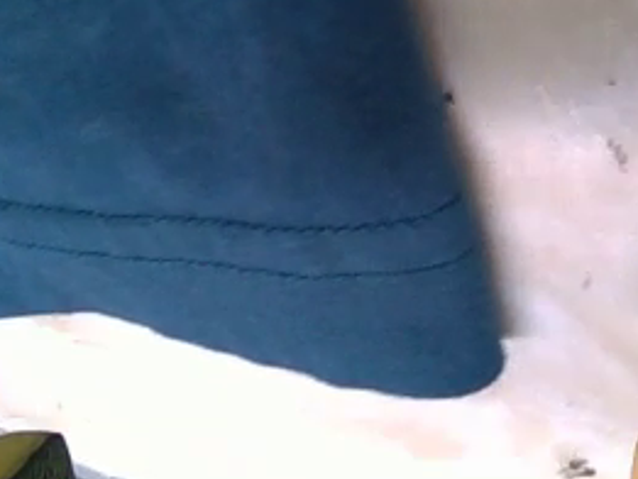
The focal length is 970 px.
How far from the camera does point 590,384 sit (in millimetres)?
114

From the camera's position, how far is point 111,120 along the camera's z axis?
11.5 centimetres

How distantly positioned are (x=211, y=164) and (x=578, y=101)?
44 millimetres

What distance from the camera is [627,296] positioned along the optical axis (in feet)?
0.338

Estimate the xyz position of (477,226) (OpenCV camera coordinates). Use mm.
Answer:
(18, -2, 107)

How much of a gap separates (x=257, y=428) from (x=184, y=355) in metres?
0.017

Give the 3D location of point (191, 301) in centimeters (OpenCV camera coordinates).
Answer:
(-1.7, 0.8, 13.3)

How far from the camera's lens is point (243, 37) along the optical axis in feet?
0.329

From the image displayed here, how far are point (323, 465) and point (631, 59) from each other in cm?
9.0

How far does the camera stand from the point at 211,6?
0.327ft

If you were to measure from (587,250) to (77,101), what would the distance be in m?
0.062

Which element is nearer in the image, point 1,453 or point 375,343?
point 1,453

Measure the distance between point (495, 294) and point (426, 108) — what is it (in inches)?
1.01

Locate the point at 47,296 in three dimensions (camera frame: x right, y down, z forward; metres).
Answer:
(-0.041, 0.008, 0.150)

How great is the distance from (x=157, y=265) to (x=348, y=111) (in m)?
0.041

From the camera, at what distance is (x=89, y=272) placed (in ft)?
0.456

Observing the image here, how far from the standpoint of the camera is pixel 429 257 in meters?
0.110

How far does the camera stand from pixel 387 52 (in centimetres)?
9.6

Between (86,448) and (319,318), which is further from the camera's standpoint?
(86,448)

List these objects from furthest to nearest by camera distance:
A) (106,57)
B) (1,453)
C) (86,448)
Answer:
1. (86,448)
2. (106,57)
3. (1,453)

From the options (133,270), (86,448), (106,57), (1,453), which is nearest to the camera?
(1,453)

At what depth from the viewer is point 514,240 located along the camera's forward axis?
10.6cm
